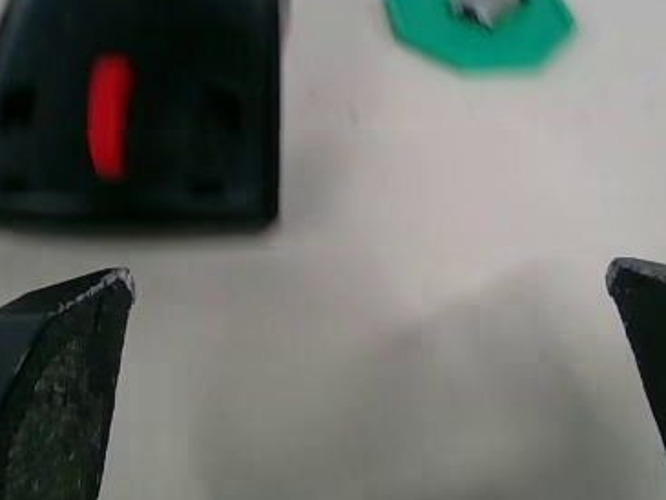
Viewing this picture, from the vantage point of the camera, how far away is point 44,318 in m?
0.072

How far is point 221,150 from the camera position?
5.15 inches

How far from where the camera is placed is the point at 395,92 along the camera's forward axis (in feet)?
0.530

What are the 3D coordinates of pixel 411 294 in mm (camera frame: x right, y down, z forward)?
(14, 8, 127)

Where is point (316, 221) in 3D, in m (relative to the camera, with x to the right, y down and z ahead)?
(-0.003, -0.005, 0.136)

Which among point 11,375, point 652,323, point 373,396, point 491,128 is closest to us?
point 11,375

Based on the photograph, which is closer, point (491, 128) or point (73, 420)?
point (73, 420)

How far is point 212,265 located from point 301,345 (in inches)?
0.89

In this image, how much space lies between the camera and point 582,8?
184 mm

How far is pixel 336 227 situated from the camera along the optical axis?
0.444 ft

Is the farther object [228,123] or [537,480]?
[228,123]

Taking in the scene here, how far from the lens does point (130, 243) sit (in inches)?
5.15

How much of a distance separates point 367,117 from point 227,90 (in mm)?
35

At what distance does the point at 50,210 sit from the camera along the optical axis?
127 millimetres

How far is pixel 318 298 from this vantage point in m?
0.125

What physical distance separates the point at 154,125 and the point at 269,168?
0.074ft

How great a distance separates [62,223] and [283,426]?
55 millimetres

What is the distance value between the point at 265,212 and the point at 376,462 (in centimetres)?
4.8

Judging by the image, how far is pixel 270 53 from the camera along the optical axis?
14.4 centimetres

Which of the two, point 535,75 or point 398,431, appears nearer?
point 398,431

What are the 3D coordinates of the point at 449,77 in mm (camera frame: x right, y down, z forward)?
(27, -40, 166)

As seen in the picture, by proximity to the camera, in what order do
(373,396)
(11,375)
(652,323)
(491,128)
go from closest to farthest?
1. (11,375)
2. (652,323)
3. (373,396)
4. (491,128)

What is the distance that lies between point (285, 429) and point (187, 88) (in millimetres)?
64
